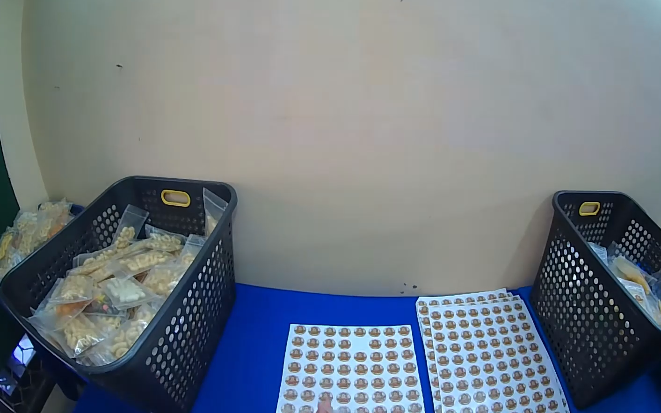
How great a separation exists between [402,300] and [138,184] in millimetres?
818

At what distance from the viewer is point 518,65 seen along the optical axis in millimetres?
573

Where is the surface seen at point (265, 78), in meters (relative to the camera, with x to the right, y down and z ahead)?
(-0.143, -0.273, 0.564)

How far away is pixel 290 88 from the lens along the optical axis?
1.898 feet

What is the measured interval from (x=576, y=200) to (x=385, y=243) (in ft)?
1.895

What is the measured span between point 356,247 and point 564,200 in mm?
594

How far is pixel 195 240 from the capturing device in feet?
2.012

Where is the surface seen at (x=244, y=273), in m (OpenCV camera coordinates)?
(-0.252, 0.199, 0.808)

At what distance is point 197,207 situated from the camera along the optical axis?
0.701 metres

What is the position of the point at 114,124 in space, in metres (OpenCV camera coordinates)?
(-0.626, -0.216, 0.628)

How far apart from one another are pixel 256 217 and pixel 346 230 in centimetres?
23.2

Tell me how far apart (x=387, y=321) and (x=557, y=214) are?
0.523m

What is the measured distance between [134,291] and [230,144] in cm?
40.2

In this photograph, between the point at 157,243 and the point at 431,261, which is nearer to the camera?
the point at 157,243

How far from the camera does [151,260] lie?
57.4 centimetres

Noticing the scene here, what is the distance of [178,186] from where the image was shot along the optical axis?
2.227 feet

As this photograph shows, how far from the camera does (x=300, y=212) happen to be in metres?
0.716

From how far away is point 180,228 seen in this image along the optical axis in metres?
0.723

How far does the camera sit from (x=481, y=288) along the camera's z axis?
2.579 feet
